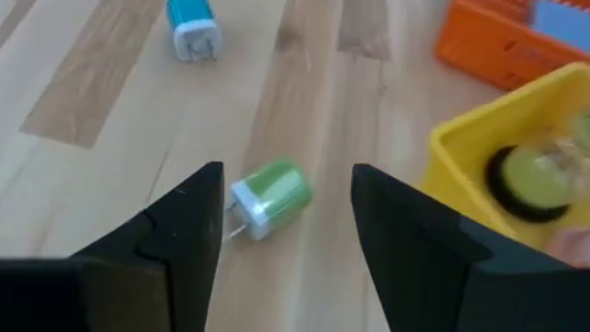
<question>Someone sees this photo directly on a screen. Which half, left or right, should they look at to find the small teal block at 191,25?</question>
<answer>left</answer>
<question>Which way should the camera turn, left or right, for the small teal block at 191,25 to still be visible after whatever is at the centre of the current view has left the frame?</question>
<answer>left</answer>
